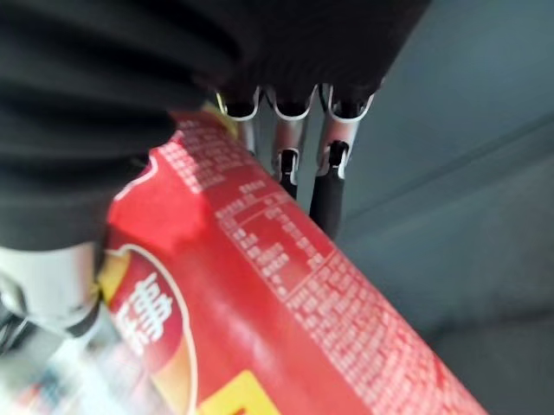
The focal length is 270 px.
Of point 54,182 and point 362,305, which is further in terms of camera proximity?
point 362,305

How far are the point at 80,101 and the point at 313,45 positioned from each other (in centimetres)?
5.0

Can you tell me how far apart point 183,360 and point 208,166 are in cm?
5.2

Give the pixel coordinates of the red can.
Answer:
[269,321]

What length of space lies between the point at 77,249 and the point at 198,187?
1.29 inches

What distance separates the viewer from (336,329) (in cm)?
6.7

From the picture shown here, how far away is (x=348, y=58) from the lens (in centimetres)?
6.9

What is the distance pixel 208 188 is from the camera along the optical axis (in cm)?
7.7

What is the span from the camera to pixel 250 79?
74mm

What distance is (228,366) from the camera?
6.1 centimetres

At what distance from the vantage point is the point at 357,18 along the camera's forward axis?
0.187 feet

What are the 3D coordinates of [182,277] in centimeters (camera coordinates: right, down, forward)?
(-2.0, 1.4, 6.8)

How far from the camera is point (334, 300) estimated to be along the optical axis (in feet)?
0.234

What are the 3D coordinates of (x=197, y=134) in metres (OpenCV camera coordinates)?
(-0.021, -0.027, 0.087)

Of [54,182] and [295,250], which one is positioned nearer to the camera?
[54,182]

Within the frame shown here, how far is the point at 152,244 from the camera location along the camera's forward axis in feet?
0.236

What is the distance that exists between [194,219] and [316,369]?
4.7cm
